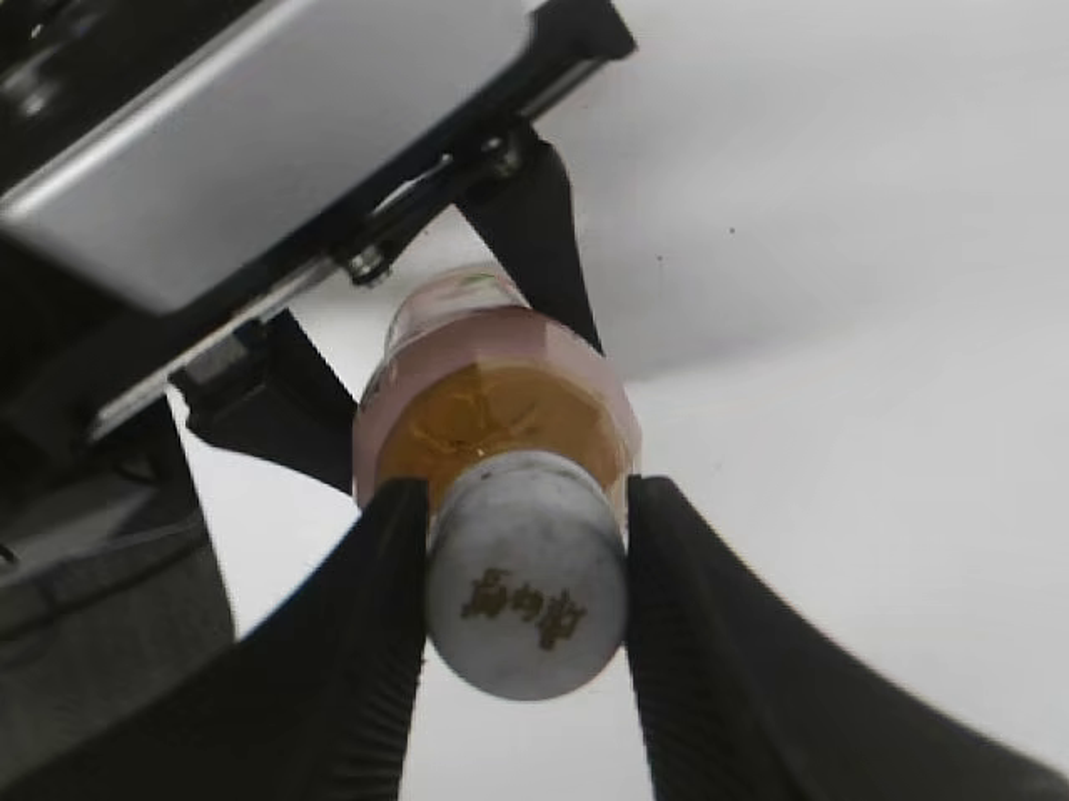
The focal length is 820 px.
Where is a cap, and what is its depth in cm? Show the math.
Location: (525, 571)
Edges: (526, 451), (526, 700)
Span in pixels = 700 - 451 = 249 px
Real span ~ 3.3 cm
Depth = focal length * real span / span in pixels = 820 * 3.3 / 249 = 10.9 cm
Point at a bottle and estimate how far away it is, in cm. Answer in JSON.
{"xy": [488, 401], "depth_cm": 14.9}
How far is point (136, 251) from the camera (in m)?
0.09
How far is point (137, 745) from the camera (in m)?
0.06
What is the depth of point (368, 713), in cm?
7.8
